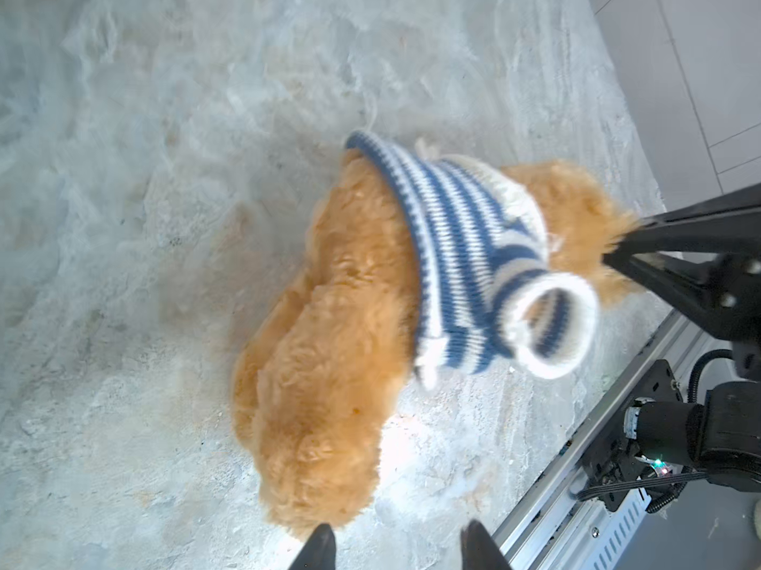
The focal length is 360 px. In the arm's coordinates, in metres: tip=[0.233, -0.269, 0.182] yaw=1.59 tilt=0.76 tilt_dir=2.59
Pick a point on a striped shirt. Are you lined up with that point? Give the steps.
Striped shirt: at (474, 220)
Going straight down, the gripper lands at: (326, 491)
Gap right in the image ≈ 0.054 m
Gap up in the image ≈ 0.107 m
Image right, in the arm's axes = (cos(yaw), sin(yaw)) = (cos(1.59), sin(1.59)) = (-0.019, 1.000)
Image up, in the arm's axes = (-sin(yaw), cos(yaw)) = (-1.000, -0.019)
Move = gap right · image right + gap up · image up = 0.054 · (-0.019, 1.000) + 0.107 · (-1.000, -0.019) = (-0.108, 0.052) m
Target = tip + move = (0.233, -0.269) + (-0.108, 0.052) = (0.125, -0.217) m
Distance to move = √((-0.108)² + 0.052²) = 0.120 m
Lined up (within 0.02 m)? 0.120 ≥ 0.02, so no
